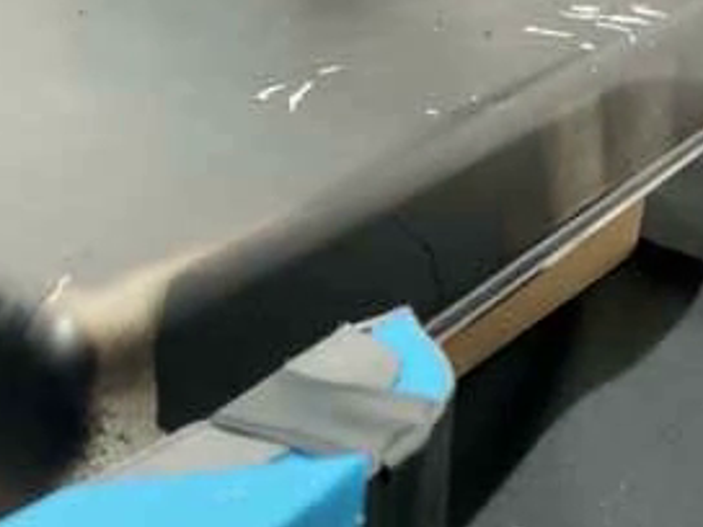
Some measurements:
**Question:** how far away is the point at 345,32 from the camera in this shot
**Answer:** 35.9 centimeters

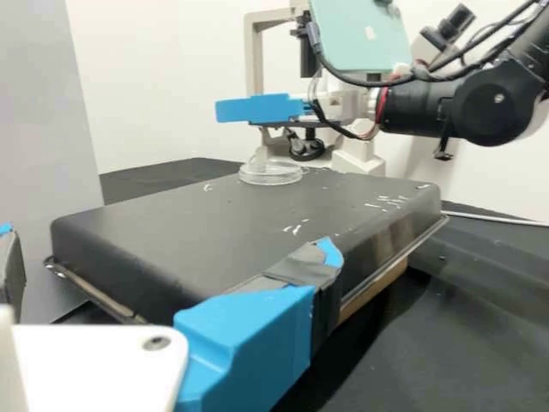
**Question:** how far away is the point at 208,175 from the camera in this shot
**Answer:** 107.2 centimeters

